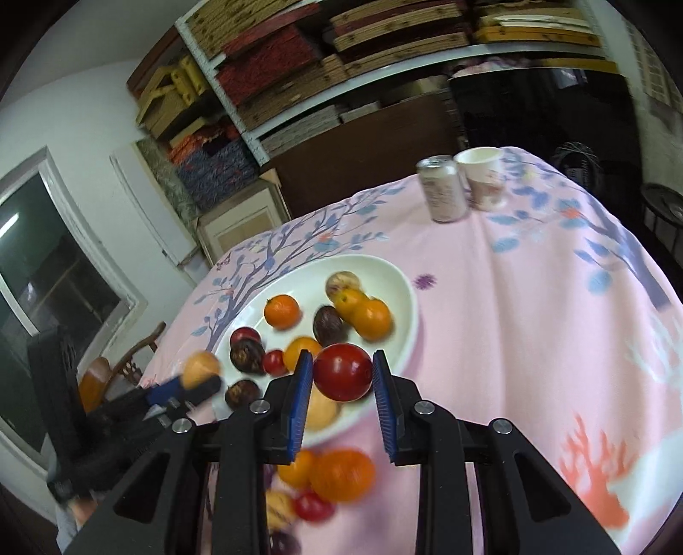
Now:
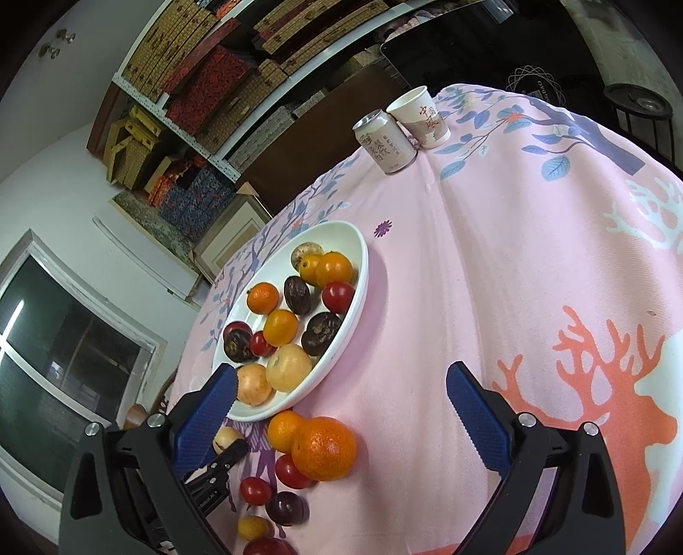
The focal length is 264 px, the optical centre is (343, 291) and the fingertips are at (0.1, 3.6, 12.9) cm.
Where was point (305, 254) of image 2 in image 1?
[343, 284]
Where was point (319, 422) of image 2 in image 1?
[342, 453]
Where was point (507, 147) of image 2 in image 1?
[561, 243]
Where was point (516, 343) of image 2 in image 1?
[534, 434]
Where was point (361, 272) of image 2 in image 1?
[409, 332]
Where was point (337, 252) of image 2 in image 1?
[380, 301]
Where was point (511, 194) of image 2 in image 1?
[557, 295]
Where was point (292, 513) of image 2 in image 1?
[284, 551]
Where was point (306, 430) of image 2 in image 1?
[326, 461]
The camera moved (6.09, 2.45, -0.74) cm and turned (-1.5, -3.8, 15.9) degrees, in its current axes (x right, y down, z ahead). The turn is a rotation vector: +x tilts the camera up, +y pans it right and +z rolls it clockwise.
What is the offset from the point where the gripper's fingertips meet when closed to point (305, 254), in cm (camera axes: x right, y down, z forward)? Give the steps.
In image 1: (343, 284)
Lens distortion: small
Corrected for the turn = (343, 284) rotated by (1.5, 3.8, -15.9) degrees = (357, 275)
Disparity in x = 357 - 305 = 52 px
Pixels from centre = 357 - 343 = 14 px
Depth = (focal length * move right - pixels from centre * move ahead) / disparity = (264 * 6.09 - 14 * (-0.74)) / 52 = (1607.76 - (-10.36)) / 52 = 1618.12 / 52 = 31.1 cm
Right of the camera ~ -4.6 cm
Down from the camera ~ -4.5 cm
From the fingertips = (right, down, depth) - fingertips = (-4.6, -4.5, 31.1) - (0.1, 3.6, 12.9) = (-4.7, -8.1, 18.2) cm
Would the fingertips close on that exact spot? no
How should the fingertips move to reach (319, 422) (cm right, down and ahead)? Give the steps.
In image 1: (342, 453)
Lens distortion: too large to triangulate
Depth ~ 15.5 cm
Right of the camera ~ -1.5 cm
Down from the camera ~ 8.4 cm
From the fingertips = (right, down, depth) - fingertips = (-1.5, 8.4, 15.5) - (0.1, 3.6, 12.9) = (-1.6, 4.8, 2.6) cm
Would the fingertips close on that exact spot? no
